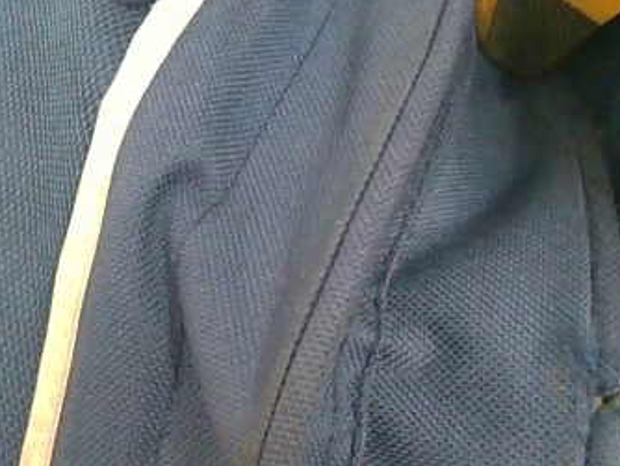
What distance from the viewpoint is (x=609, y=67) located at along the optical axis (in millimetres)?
152

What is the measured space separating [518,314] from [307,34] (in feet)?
0.206

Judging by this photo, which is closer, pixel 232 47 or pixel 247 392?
pixel 247 392

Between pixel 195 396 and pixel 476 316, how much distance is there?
0.147ft

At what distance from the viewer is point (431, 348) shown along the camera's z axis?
0.360 ft

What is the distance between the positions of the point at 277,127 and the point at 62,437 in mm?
63

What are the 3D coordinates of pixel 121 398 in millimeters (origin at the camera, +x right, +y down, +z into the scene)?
(-30, 27, 114)

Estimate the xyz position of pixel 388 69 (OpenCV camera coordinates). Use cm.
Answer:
(1.3, -2.7, 12.2)

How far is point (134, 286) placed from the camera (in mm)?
117

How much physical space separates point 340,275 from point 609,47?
0.306 ft

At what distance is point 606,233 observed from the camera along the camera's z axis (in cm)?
12.5

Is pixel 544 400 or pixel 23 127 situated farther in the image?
pixel 23 127

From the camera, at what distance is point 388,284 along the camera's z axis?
113 mm

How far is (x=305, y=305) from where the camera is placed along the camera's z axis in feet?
0.311

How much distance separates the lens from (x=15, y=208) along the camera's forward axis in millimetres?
140

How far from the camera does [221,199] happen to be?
0.402 feet

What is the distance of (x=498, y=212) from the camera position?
124 mm

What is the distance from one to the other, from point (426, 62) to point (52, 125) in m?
0.075

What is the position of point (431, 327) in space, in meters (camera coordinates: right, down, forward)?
(0.018, 0.014, 0.111)

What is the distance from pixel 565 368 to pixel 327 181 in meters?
0.045
